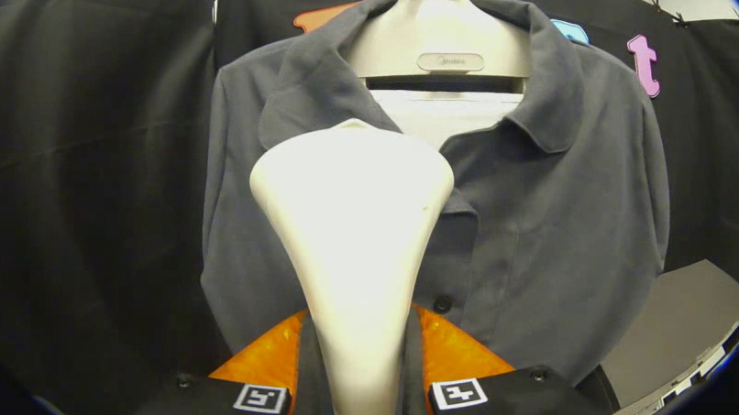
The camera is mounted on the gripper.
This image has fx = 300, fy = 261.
Which is nearer to us in this shot, the dark button at x=443, y=303 or the cream garment steamer at x=353, y=212?
cream garment steamer
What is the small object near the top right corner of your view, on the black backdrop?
A purple letter t
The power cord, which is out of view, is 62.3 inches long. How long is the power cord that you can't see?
The power cord is 62.3 inches long.
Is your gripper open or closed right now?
Closed around an object
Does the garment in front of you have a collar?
Yes, the garment has a collar.
